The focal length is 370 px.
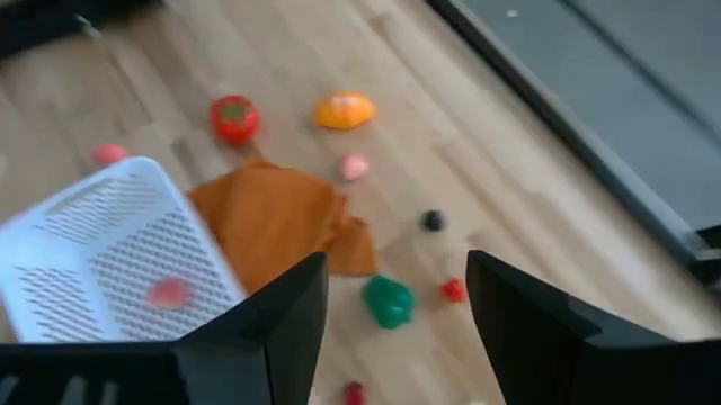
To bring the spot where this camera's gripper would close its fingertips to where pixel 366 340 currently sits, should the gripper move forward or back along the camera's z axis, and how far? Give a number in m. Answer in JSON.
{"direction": "forward", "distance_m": 0.268}

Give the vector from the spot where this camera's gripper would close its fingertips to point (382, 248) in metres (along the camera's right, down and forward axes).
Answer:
(0.006, 0.032, 0.301)

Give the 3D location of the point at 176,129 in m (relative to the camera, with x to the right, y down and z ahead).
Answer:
(-0.233, -0.089, 0.442)

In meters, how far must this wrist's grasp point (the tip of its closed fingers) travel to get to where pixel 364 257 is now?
0.29

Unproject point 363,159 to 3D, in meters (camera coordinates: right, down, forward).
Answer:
(-0.005, -0.051, 0.423)

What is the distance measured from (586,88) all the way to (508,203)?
1.45 metres

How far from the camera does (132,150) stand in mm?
429

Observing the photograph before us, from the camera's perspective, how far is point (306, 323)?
0.08 metres

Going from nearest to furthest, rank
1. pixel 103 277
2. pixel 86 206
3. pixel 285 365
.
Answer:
pixel 285 365, pixel 86 206, pixel 103 277

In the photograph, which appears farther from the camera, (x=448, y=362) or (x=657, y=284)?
(x=657, y=284)

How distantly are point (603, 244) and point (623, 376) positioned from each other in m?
0.45

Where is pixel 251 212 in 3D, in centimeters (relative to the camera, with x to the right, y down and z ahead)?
(-12.3, 0.9, 38.8)

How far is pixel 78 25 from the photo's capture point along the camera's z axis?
0.47 metres

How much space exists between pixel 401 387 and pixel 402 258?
131 millimetres

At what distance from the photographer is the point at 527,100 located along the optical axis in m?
0.49

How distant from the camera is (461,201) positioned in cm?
43.6

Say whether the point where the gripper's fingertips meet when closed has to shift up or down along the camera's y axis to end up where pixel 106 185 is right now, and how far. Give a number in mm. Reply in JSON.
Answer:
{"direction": "up", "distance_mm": 35}

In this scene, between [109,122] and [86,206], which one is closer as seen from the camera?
[86,206]

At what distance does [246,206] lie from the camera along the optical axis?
385mm

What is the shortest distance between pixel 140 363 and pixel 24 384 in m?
0.01

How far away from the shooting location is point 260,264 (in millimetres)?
384

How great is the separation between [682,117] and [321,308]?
2.02 metres

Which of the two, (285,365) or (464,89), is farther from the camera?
(464,89)

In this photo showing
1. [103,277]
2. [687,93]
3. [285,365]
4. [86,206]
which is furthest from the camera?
[687,93]

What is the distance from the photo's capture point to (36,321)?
29.6 centimetres

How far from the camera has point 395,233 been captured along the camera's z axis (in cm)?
41.7
